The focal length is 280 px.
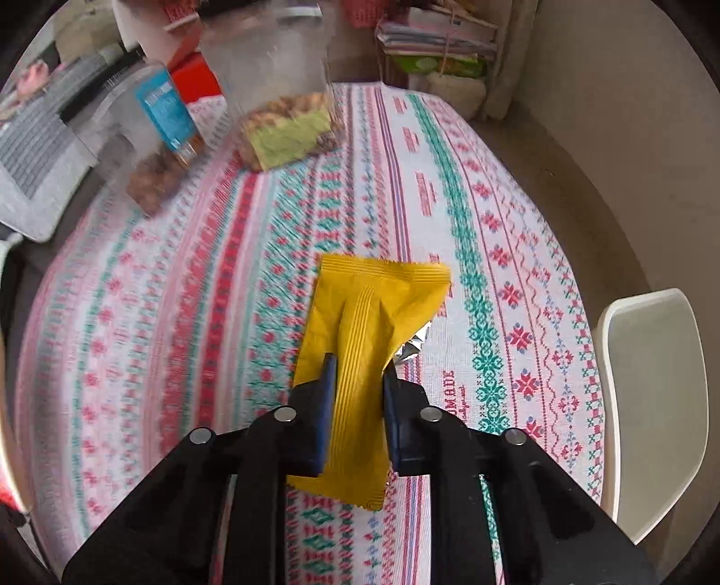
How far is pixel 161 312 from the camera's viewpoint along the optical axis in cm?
16.0

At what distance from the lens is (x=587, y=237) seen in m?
0.489

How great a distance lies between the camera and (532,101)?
55.6 centimetres

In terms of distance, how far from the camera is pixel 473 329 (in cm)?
14.7

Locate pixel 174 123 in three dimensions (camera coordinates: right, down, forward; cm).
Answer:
(-16.4, -15.0, 16.8)

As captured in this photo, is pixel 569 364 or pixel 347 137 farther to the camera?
pixel 347 137

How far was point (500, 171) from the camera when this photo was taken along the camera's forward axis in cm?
21.6

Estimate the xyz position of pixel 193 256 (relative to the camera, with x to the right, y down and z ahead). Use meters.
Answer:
(-0.125, -0.028, 0.179)

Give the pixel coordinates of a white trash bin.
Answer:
(648,401)

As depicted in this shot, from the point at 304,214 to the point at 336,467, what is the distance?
15.8 centimetres

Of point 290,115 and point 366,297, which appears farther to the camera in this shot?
point 290,115

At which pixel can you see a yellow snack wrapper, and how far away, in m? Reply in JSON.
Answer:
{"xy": [365, 333], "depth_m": 0.125}

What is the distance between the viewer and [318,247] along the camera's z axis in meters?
0.175

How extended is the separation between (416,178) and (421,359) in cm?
13.3

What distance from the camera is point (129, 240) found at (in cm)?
19.6

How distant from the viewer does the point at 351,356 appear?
11.8cm

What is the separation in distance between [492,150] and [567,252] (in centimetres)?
34.4

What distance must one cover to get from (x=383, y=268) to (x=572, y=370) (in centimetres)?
13.8

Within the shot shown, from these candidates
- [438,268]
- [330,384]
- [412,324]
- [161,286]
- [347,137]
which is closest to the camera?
[330,384]
